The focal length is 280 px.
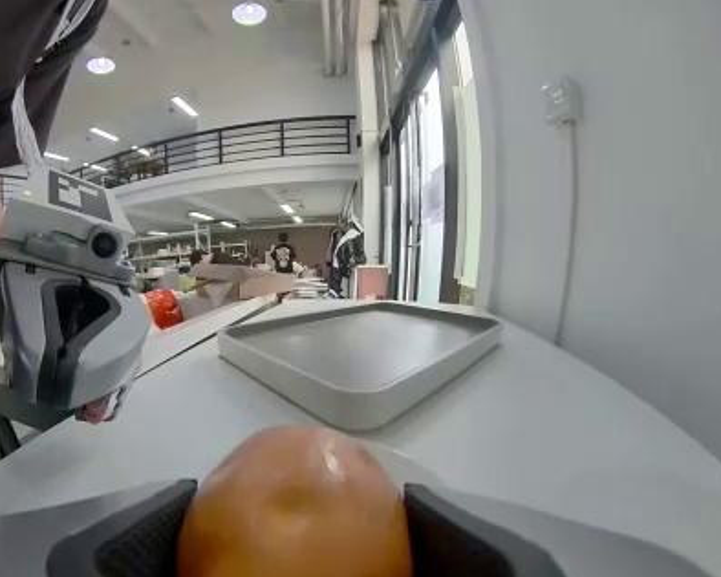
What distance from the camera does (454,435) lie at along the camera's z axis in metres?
0.196

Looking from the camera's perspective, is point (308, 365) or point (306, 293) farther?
point (306, 293)

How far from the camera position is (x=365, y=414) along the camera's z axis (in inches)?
7.41

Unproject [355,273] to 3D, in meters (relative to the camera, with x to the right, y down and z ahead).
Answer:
(-0.054, -0.183, 3.501)

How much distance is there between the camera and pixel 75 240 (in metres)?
0.123

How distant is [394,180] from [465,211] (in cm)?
170.6

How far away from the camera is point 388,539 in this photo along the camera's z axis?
2.60 inches

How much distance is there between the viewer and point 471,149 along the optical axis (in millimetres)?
1681

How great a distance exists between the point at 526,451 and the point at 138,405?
0.336m

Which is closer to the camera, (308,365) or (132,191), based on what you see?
(308,365)

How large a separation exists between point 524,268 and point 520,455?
0.580m

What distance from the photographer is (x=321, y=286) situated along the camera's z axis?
3.815 meters

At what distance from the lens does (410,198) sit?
273.4 cm

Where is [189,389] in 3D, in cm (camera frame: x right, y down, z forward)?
(-17.2, 9.8, 22.9)

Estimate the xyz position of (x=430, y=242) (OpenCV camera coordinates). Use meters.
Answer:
(0.551, -0.361, 2.233)

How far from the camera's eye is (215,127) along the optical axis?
4.337m

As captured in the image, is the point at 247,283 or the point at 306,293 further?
the point at 306,293

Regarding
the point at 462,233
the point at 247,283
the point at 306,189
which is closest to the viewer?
the point at 247,283

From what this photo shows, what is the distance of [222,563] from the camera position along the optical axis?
0.046m

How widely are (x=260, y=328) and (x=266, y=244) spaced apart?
5.074 metres

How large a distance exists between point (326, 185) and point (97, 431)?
198.55 inches

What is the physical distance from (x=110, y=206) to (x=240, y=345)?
0.193m

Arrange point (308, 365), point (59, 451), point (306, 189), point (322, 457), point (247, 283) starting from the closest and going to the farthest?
point (322, 457), point (59, 451), point (308, 365), point (247, 283), point (306, 189)
